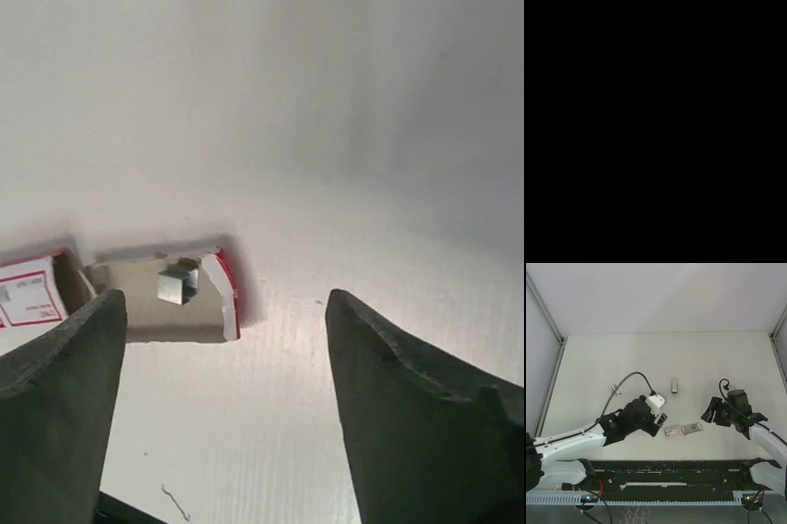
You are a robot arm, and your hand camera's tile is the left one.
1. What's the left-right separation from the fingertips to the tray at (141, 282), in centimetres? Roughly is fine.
left by 4
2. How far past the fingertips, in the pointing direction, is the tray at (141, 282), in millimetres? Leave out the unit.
52
